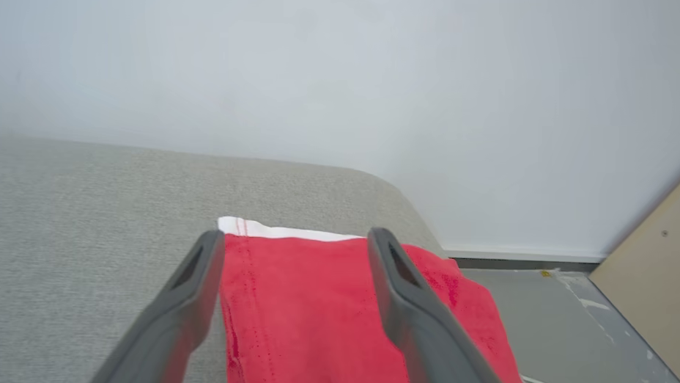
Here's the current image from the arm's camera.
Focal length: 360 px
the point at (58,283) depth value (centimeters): 21
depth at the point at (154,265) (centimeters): 24
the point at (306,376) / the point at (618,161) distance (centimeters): 89
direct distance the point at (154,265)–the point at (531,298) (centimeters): 93
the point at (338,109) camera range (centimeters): 59
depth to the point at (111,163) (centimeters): 33
